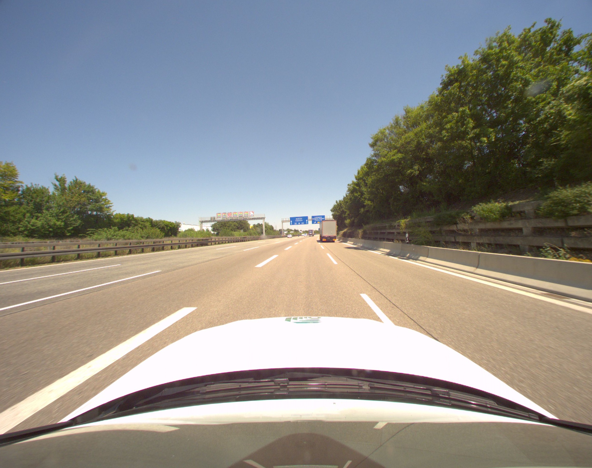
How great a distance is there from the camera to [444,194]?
49.6 ft

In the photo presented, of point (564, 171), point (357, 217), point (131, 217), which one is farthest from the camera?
point (131, 217)

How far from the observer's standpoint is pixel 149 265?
1161 centimetres

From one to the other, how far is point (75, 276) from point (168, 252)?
11778mm

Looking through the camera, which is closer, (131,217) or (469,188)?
(469,188)

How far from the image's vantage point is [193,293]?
5.91 meters

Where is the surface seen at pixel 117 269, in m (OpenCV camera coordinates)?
(-8.46, 1.68, 10.29)

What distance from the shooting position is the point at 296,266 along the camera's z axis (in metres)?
10.6

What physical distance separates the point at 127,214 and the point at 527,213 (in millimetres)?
58720

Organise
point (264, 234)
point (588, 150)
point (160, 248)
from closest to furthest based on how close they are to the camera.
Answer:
point (588, 150)
point (160, 248)
point (264, 234)

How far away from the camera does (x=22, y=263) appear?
11.8m

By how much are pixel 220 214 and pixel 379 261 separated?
232ft

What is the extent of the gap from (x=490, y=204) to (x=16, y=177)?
52421mm

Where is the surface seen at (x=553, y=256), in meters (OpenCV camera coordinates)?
(7.51, 0.71, 6.57)

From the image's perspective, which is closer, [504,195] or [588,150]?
[588,150]

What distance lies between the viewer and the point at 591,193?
612cm

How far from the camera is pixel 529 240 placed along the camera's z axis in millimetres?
7612

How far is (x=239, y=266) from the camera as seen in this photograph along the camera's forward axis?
10715mm

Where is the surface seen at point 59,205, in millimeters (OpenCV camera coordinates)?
(-36944, -4169, 33981)

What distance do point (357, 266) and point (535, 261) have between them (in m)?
5.83

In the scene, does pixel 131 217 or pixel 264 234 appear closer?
pixel 131 217

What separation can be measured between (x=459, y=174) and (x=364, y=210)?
67.1 ft

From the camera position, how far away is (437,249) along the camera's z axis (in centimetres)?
1090
